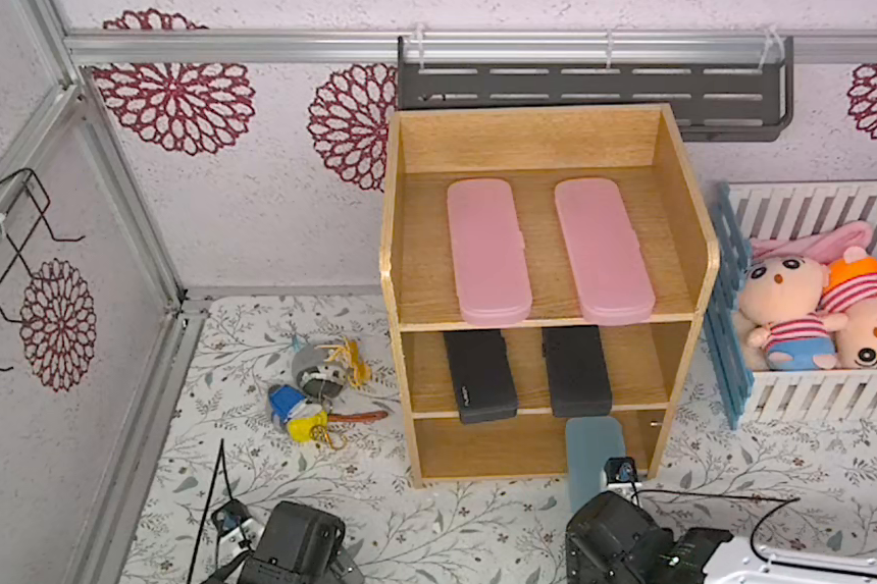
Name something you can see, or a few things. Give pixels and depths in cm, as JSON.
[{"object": "black pencil case", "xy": [580, 348], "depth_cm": 92.5}, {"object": "grey plush keychain toy", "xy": [318, 379], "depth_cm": 105.7}, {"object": "orange striped plush toy", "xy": [875, 324], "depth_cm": 101.5}, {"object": "blue yellow keychain toy", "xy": [306, 421], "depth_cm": 103.2}, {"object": "pink plush pig toy", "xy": [781, 286], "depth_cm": 103.1}]
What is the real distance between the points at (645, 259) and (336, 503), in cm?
51.1
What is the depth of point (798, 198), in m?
1.10
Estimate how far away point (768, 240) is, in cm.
115.7
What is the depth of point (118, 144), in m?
1.06
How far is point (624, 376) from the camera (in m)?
0.91
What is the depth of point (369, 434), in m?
1.07
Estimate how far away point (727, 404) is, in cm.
108.0
